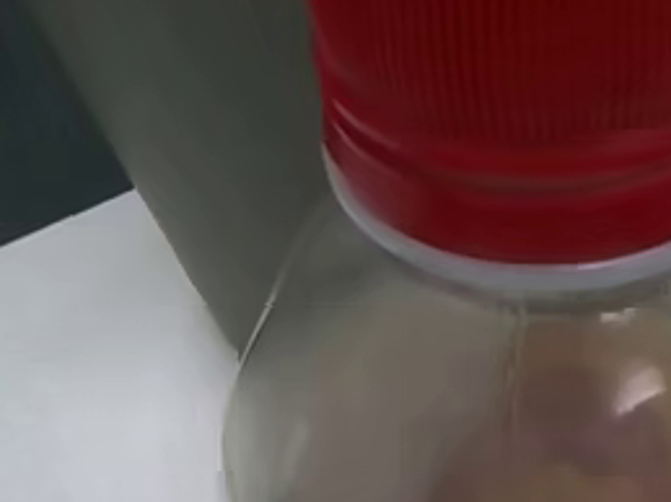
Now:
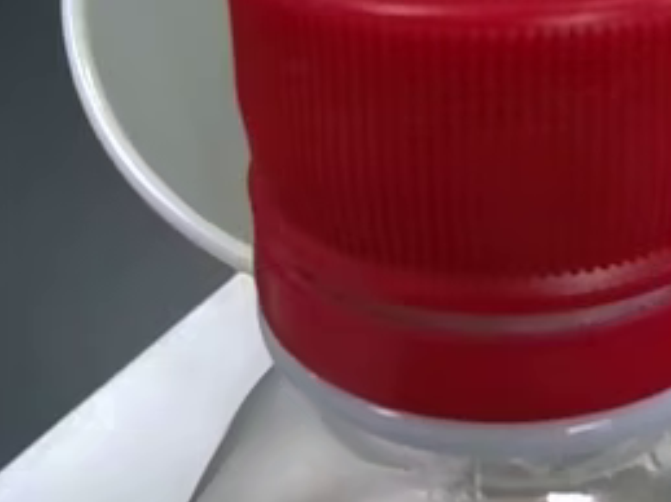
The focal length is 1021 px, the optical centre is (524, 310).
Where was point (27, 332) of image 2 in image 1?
out of view
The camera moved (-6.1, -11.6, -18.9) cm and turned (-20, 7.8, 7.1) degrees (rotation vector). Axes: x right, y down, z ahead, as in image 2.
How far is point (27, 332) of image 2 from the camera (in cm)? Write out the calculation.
Same point in image 1: out of view, so can't triangulate
Estimated depth ≈ 49.8 cm
